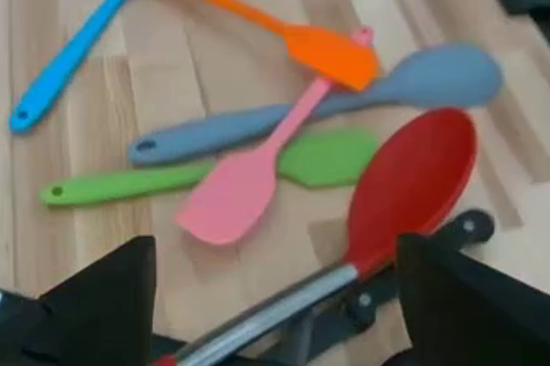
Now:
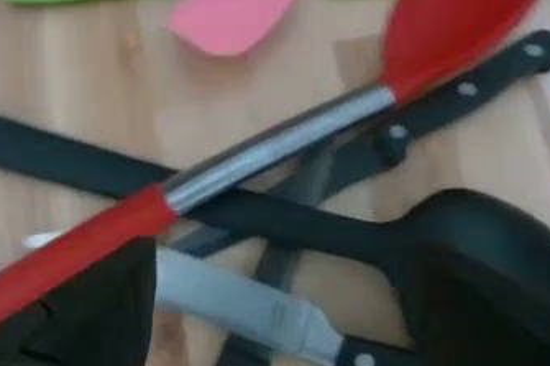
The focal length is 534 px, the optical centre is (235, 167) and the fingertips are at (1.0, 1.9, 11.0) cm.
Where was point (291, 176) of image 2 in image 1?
[277, 343]
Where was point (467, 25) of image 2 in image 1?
[410, 211]
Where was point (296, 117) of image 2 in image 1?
[280, 292]
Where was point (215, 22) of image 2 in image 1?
[212, 216]
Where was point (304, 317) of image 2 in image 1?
out of view
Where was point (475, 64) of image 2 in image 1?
[421, 241]
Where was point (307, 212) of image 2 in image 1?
out of view
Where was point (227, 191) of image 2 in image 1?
[227, 358]
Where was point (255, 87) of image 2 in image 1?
[246, 268]
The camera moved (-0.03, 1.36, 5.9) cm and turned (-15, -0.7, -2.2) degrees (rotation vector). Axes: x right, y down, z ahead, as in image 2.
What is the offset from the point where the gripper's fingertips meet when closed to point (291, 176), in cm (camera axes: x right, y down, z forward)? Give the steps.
Match in image 1: (277, 343)
Lens distortion: small
Without the rotation = (277, 343) rotated by (15, 0.7, 2.2) degrees = (278, 199)
Disparity in y = 199 - 176 = 23 px
Pixels from centre = 199 - 167 = 32 px
Depth = (focal length * move down - pixels from centre * move ahead) / disparity = (534 * 1.36 - 32 * 5.9) / 23 = (726.24 - 188.8) / 23 = 537.44 / 23 = 23.4 cm
Right of the camera = (x - centre x) * depth / focal length = (291 - 235) * 23.4 / 534 = 2.5 cm
Down from the camera = (y - centre y) * depth / focal length = (176 - 167) * 23.4 / 534 = 0.4 cm
From the fingertips = (right, down, depth) - fingertips = (2.5, 0.4, 23.4) - (1.0, 1.9, 11.0) = (1.5, -1.5, 12.4) cm
Between the fingers? no
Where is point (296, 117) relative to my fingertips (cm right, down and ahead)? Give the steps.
Match in image 1: (280, 292)
Lens distortion: small
Without the rotation = (280, 292) rotated by (15, 0.7, 2.2) degrees = (283, 152)
Disparity in y = 152 - 117 = 35 px
Pixels from centre = 152 - 167 = -15 px
Depth = (focal length * move down - pixels from centre * move ahead) / disparity = (534 * 1.36 - (-15) * 5.9) / 35 = (726.24 - (-88.5)) / 35 = 814.74 / 35 = 23.3 cm
Right of the camera = (x - centre x) * depth / focal length = (296 - 235) * 23.3 / 534 = 2.7 cm
Down from the camera = (y - centre y) * depth / focal length = (117 - 167) * 23.3 / 534 = -2.2 cm
From the fingertips = (right, down, depth) - fingertips = (2.7, -2.2, 23.3) - (1.0, 1.9, 11.0) = (1.7, -4.1, 12.3) cm
Between the fingers? no
